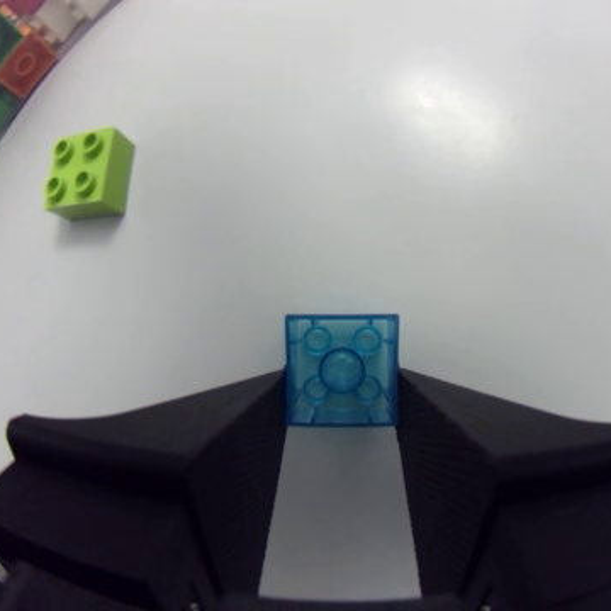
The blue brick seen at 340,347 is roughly 1.1 in across.
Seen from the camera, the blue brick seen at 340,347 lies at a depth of 4.0 in.
